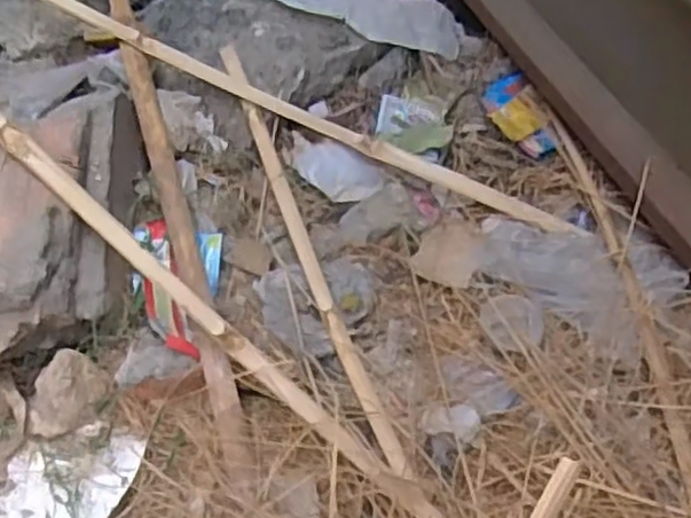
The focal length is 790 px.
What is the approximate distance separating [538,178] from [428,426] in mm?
365

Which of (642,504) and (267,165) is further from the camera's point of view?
(267,165)

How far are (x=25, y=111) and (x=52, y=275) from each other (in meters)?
0.339

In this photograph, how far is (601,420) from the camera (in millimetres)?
817

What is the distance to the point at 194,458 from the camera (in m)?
0.824

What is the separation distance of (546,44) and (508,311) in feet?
1.268

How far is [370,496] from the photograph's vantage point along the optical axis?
754 millimetres

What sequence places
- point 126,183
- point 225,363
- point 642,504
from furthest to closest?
point 126,183 → point 225,363 → point 642,504

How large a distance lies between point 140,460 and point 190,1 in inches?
25.86

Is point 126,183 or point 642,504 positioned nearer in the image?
point 642,504

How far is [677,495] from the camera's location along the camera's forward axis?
2.502 feet

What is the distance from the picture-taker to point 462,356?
87.1 cm

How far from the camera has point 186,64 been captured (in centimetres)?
103.8

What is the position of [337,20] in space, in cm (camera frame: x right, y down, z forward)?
(-1.2, -34.2, 112.9)

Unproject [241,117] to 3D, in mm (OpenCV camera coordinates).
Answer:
(-140, -190, 1054)

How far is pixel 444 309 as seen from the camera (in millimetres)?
902

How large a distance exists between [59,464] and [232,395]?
0.656 ft

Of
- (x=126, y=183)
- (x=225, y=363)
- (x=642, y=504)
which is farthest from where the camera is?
(x=126, y=183)

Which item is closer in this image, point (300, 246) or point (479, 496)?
point (479, 496)

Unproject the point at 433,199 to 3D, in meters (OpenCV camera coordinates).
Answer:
(0.113, -0.076, 1.017)

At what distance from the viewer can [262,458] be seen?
80.1 cm

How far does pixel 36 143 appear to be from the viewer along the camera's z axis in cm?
85.3

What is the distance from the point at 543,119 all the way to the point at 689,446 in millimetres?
453
